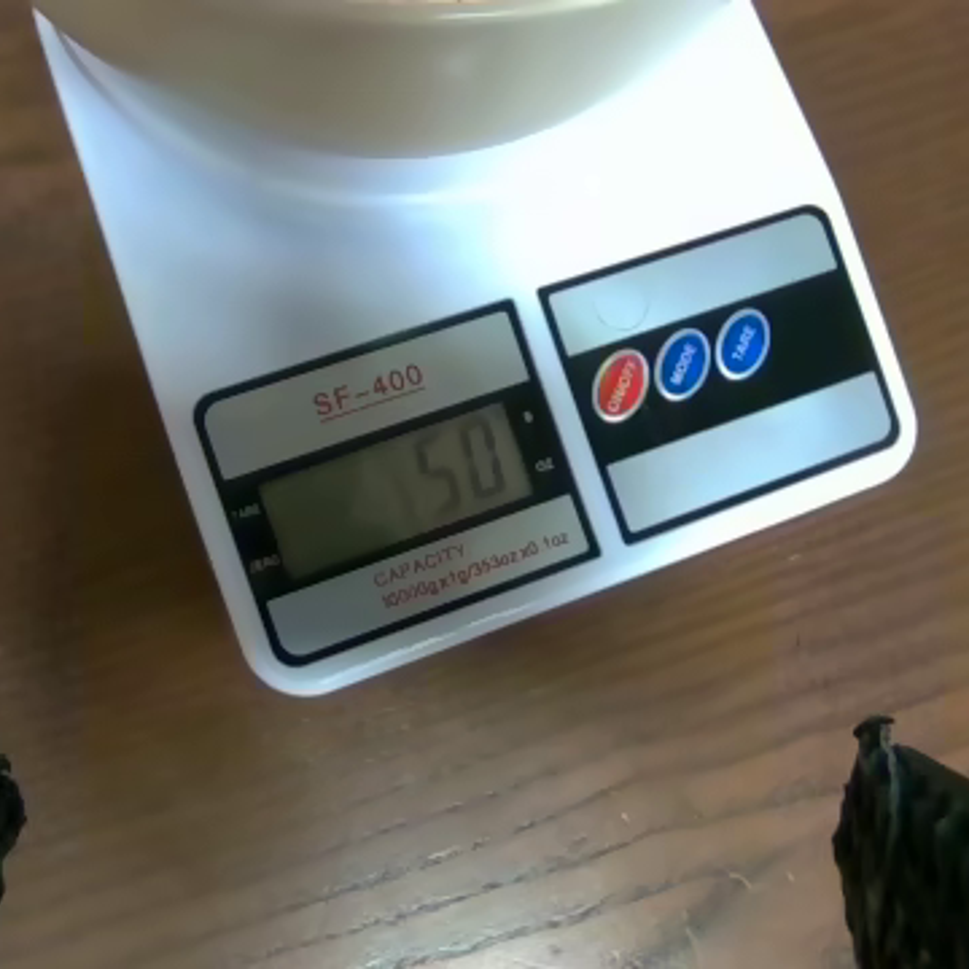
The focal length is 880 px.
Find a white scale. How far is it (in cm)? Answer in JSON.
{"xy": [520, 353], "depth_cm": 17.5}
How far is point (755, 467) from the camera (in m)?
0.18
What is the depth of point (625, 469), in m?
0.18
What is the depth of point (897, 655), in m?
0.19
